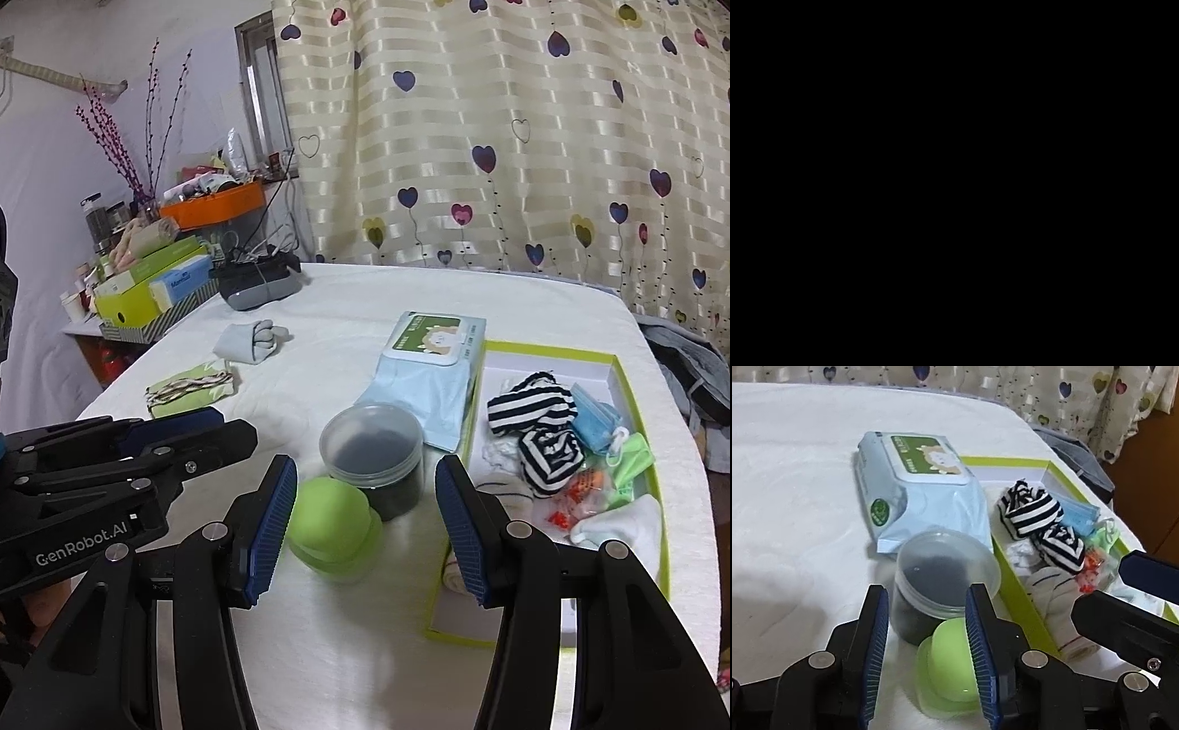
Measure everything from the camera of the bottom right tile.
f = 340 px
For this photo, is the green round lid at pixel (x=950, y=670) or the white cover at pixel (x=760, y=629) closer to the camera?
green round lid
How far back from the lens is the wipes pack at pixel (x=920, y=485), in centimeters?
25.8
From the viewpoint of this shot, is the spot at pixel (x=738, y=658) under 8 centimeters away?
no
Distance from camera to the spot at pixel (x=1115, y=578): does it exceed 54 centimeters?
no
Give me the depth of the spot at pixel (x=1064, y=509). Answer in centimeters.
34.2
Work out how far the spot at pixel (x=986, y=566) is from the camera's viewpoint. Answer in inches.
9.1
